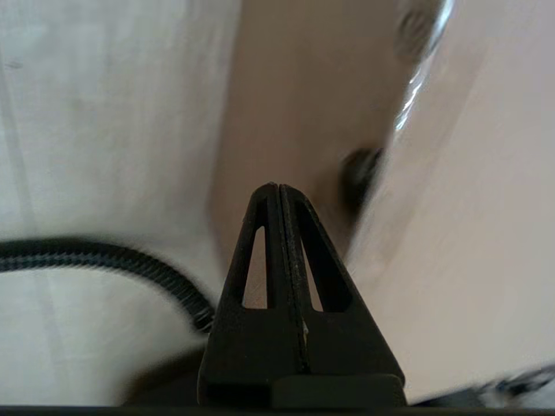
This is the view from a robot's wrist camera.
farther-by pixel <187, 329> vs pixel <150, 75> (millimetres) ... 224
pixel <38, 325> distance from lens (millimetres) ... 346
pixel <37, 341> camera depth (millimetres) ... 364
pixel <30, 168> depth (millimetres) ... 235
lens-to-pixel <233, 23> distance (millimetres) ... 223
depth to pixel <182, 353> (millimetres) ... 489
